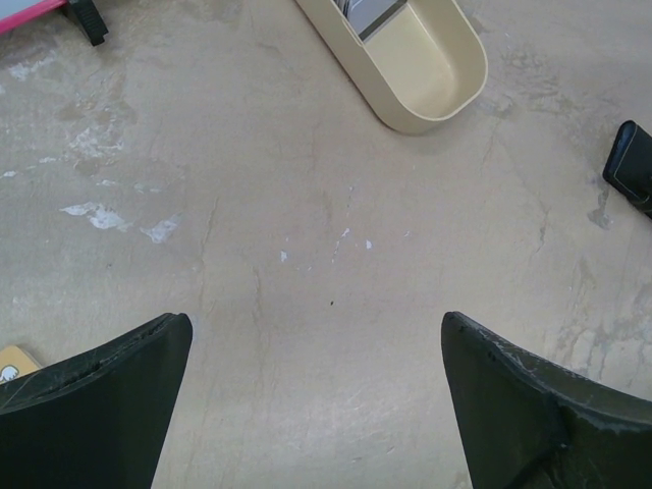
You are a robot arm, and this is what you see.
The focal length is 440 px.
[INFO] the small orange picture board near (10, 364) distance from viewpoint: 25.4 centimeters
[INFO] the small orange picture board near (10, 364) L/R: left
